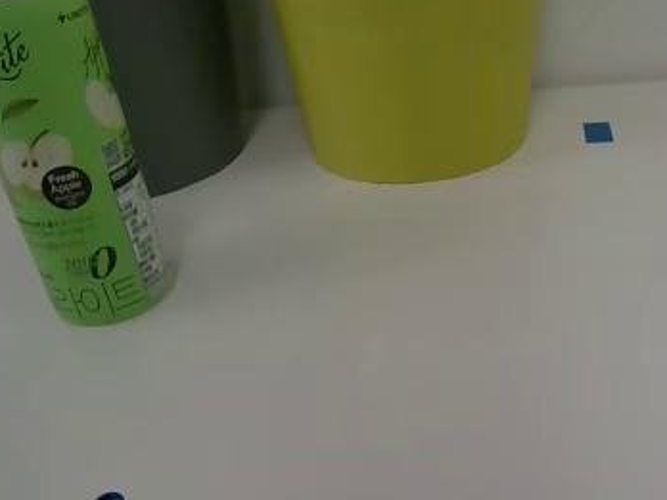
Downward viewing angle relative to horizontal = 29°
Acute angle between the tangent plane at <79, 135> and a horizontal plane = 90°
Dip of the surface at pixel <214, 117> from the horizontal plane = 86°
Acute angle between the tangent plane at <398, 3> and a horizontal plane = 85°
